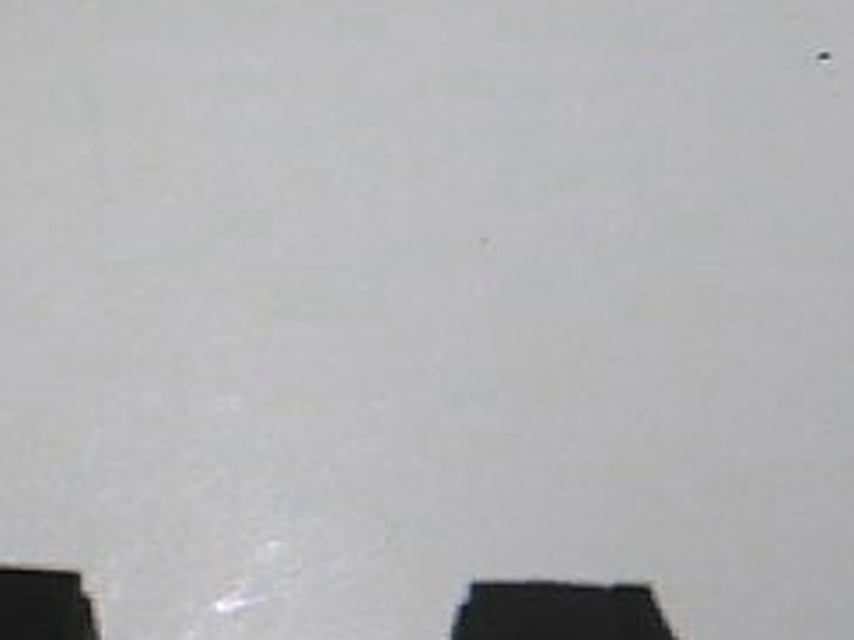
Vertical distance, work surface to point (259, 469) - 0 millimetres
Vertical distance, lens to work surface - 489 millimetres
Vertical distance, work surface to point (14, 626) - 397 millimetres
